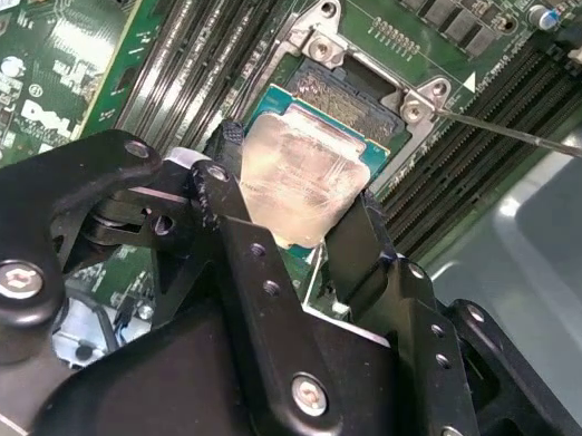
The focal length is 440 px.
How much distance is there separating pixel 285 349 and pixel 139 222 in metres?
0.05

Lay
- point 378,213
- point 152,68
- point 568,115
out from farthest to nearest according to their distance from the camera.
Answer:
point 568,115, point 152,68, point 378,213

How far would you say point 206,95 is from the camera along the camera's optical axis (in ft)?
0.57

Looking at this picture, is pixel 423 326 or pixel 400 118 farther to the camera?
pixel 400 118

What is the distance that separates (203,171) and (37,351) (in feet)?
0.20

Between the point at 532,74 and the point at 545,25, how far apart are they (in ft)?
0.07

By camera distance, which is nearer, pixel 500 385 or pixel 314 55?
pixel 500 385

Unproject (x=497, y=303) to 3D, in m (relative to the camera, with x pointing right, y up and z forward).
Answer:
(0.087, -0.036, 0.193)

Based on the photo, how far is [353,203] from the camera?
15.0 cm

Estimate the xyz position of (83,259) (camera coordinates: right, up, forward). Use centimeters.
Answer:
(-4.4, -0.9, 9.2)

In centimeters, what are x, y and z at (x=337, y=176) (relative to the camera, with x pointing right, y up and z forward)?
(1.5, 1.3, 14.4)

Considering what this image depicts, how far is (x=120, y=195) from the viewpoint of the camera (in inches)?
3.78

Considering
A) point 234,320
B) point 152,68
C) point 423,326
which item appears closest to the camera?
point 234,320

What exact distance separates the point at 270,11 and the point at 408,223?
0.381ft

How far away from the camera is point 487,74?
0.18 metres

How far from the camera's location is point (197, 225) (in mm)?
100

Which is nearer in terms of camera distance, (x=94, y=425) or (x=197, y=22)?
(x=94, y=425)

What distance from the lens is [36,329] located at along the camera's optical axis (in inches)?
2.23

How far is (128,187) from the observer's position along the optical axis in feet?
0.31

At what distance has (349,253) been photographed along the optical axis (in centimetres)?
14.1

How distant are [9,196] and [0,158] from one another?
0.14 meters

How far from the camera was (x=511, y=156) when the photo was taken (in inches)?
7.76

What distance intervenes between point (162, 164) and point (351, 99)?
94 millimetres
